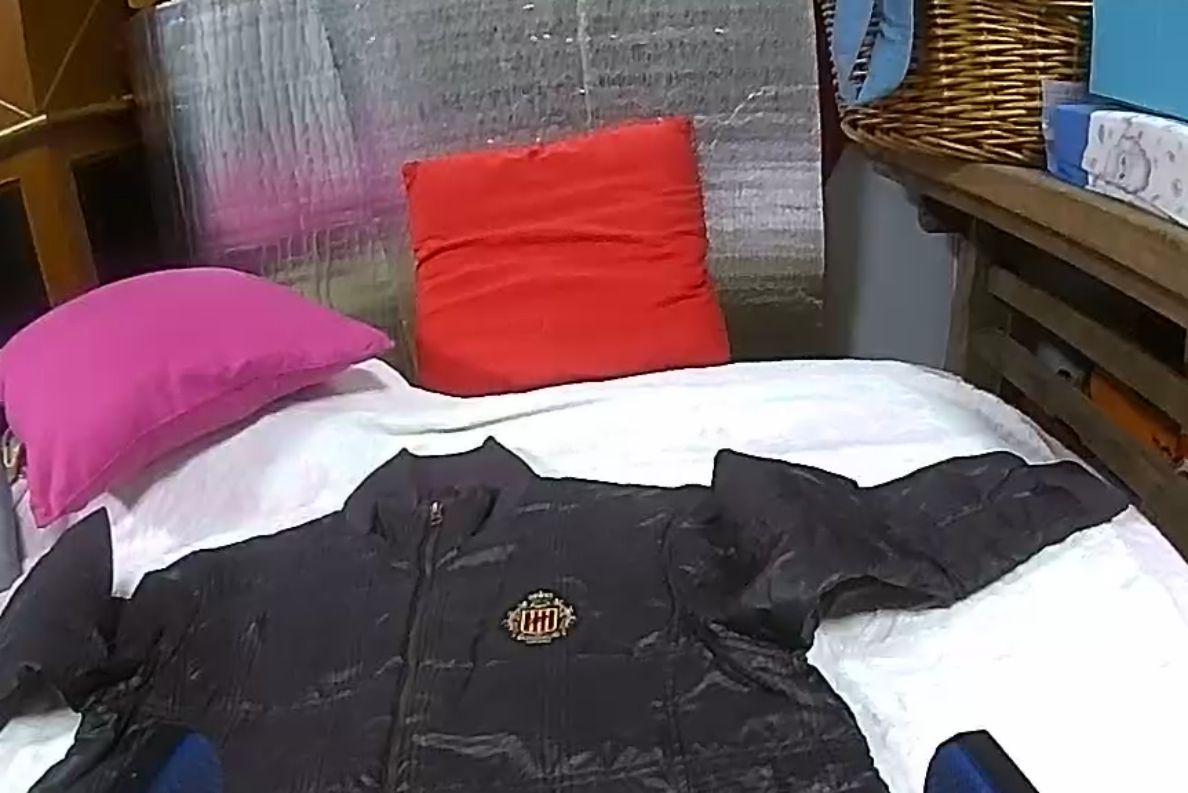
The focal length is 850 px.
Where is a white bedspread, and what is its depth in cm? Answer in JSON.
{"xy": [1099, 659], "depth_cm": 48.1}
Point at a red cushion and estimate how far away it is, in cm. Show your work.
Position in the image: (554, 261)
Edge pixels: (416, 278), (704, 239)
Size in the image = sqrt((704 - 416)^2 + (278 - 239)^2) = 291 px
Real size: about 39.4 cm
Distance from the camera = focal length * real size / size in the image = 850 * 39.4 / 291 = 115.1 cm
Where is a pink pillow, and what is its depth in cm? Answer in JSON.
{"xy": [141, 367], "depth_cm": 74.7}
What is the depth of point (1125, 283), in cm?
56.8
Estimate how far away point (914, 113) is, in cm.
78.8
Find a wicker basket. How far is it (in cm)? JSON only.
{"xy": [999, 31], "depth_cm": 67.7}
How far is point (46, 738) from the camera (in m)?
0.52
